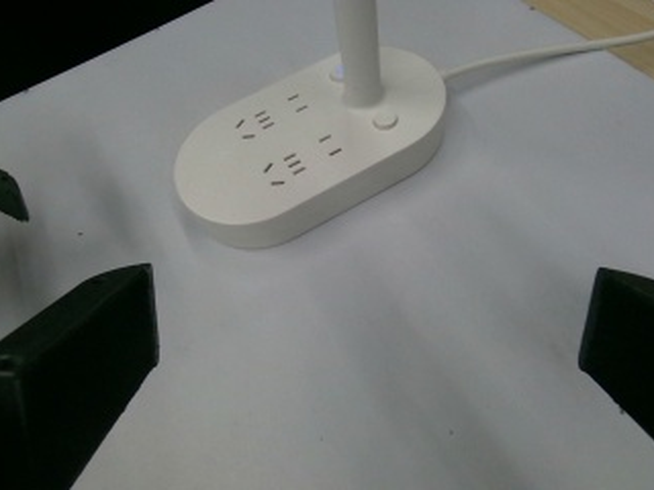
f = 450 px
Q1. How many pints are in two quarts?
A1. Four pints.

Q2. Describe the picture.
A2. A white oval base with power sockets, an upright post and a cord sits on a pale tabletop, with dark gripper jaws at the edges.

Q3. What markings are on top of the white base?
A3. It has groups of short dark socket slots, some of them angled.

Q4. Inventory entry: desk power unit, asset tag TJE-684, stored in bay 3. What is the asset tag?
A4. The asset tag is TJE-684.

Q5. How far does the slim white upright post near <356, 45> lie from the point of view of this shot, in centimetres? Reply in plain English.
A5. About 24.1 centimeters.

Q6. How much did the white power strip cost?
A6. Can't tell from the photo.

